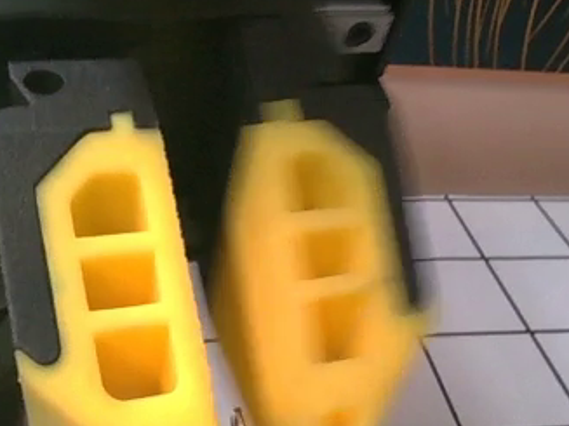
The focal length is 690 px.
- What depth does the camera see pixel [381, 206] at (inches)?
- Pixel [381, 206] sits about 4.6 in away.
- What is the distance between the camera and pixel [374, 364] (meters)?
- Estimated at 0.106 m.
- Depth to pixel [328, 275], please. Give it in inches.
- Looks like 4.6 in.
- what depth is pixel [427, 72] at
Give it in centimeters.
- 75.2 cm, roughly.
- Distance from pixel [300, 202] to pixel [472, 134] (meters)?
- 0.716 m or so.
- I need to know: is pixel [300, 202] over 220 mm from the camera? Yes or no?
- No
